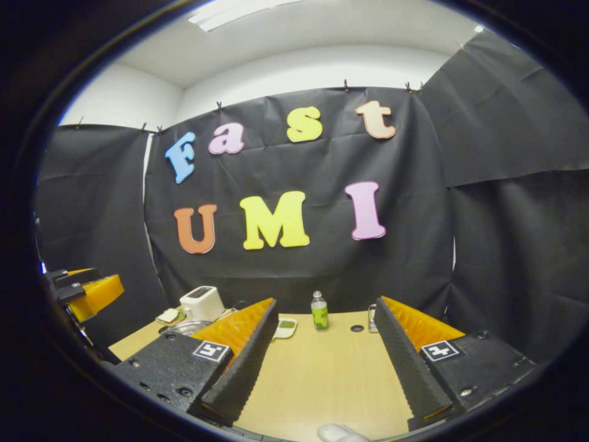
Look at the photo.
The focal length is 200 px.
> Quick one: depth of the spot at pixel (469, 121)? [meters]
0.502 m.
> In this picture, how far from the camera is the bottle at pixel (319, 312)? [meters]
0.656 m.
> The spot at pixel (281, 301) or the wooden table at pixel (323, 374), which one's closer?
The wooden table at pixel (323, 374).
> Please report the distance between the lens and the spot at pixel (353, 345). [meters]
0.539 m.
> Assess if the spot at pixel (375, 369) is at a larger distance from the camera than the spot at pixel (397, 94). True or false?
False.
> distance the bottle at pixel (319, 312) and the wooden table at pixel (323, 374)
[meters]
0.279 m.
> How far is the spot at pixel (407, 129) from where the picture was taken? [meters]
0.822 m.
